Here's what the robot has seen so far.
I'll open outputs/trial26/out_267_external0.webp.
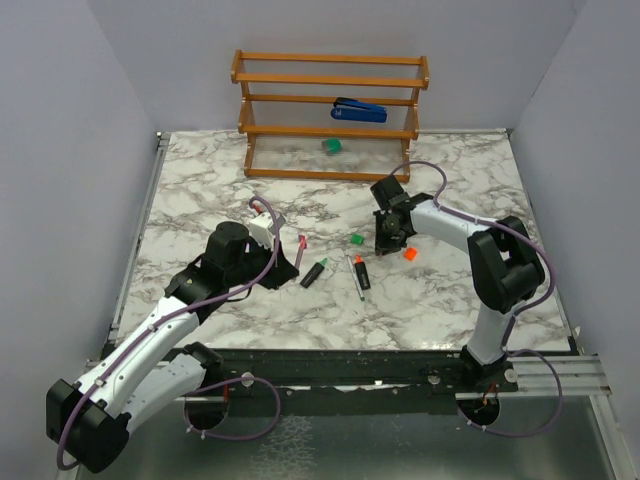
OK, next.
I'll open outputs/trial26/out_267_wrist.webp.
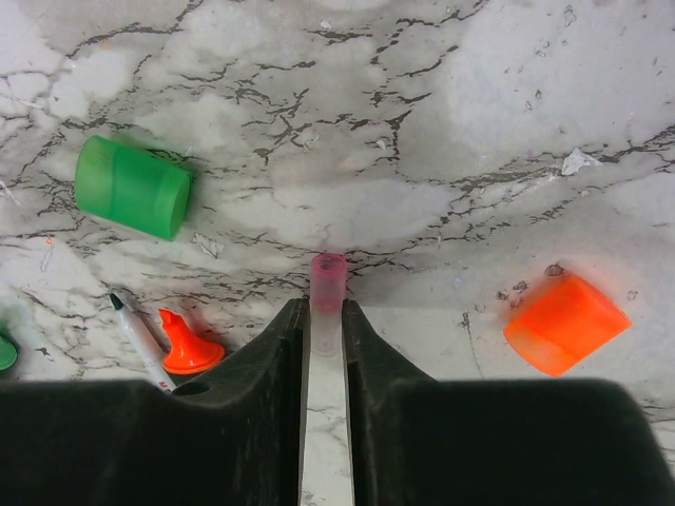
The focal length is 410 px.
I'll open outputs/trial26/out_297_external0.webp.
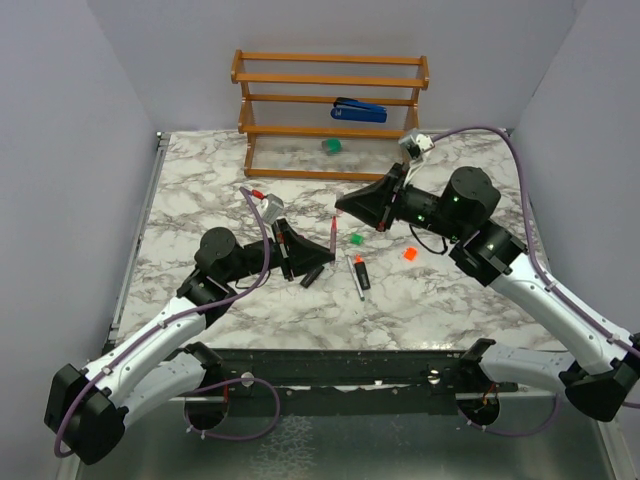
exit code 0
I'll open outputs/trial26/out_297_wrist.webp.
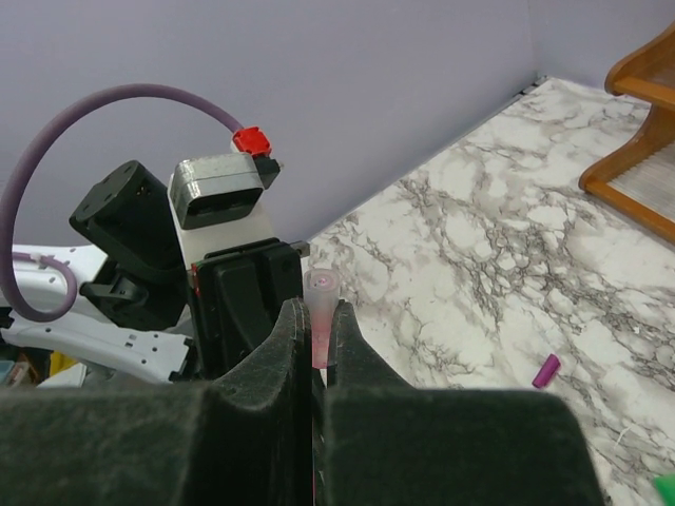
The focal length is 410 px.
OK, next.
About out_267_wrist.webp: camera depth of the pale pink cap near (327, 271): 14.5cm
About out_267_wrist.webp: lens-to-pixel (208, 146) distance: 13.1cm
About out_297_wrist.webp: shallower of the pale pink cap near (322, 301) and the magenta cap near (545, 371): the pale pink cap
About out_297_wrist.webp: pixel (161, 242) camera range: 28.9cm
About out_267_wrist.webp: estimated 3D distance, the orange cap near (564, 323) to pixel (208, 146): 13.0cm
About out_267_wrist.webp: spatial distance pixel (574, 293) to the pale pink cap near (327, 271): 8.2cm
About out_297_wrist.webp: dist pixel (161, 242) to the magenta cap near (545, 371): 41.9cm
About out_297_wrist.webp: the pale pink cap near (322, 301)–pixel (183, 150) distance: 60.9cm
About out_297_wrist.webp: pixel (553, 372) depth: 45.9cm
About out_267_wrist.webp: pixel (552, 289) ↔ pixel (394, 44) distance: 9.4cm
